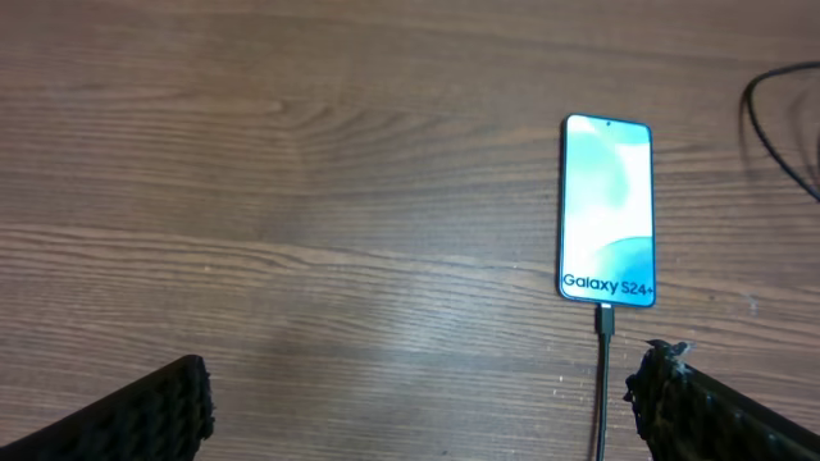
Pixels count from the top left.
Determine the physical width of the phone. ~7.5cm.
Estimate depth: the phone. ~33.6cm.
